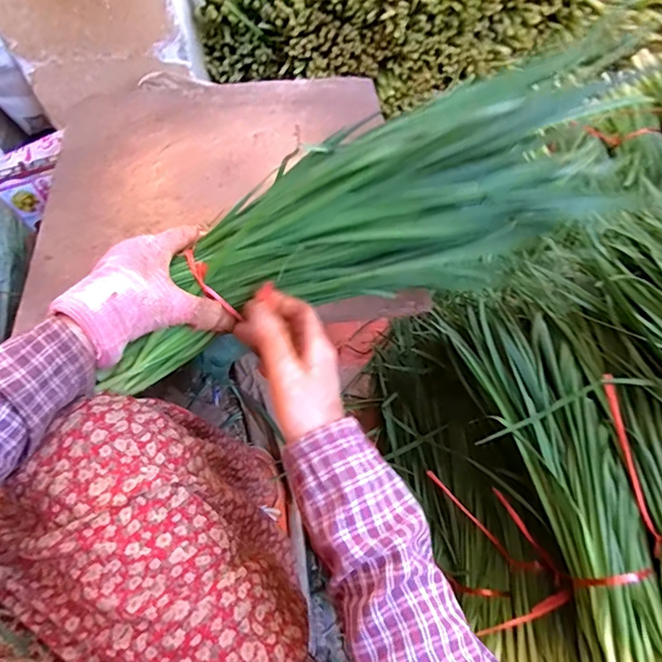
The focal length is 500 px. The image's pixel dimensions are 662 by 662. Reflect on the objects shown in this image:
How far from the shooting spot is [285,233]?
39.5 cm

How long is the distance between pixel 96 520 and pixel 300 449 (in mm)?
160

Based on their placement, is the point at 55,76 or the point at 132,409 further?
the point at 55,76

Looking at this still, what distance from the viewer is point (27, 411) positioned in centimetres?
32.8

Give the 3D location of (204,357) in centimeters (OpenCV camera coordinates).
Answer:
(-16.6, 3.4, 65.1)

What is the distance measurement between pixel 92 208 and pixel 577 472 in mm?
626

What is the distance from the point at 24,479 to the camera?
372mm

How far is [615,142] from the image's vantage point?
0.888 metres

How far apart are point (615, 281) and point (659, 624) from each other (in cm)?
33.1

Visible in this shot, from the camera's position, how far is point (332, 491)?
0.319m

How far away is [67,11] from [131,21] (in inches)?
3.36

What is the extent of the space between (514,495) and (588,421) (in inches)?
6.22

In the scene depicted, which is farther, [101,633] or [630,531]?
[630,531]

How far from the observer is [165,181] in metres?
0.631

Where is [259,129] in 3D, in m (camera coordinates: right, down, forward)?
(-0.099, -0.281, 0.694)

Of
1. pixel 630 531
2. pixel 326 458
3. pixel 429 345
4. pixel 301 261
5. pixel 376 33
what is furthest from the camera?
pixel 376 33

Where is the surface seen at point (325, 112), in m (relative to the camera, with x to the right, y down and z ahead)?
(-0.008, -0.317, 0.723)

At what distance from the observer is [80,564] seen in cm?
35.3

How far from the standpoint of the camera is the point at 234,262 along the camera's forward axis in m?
0.403

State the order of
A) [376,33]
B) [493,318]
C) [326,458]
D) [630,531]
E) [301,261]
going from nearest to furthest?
[326,458] → [301,261] → [630,531] → [493,318] → [376,33]

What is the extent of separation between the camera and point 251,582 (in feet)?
1.254

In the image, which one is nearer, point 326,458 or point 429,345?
point 326,458

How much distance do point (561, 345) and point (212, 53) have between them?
2.613 ft
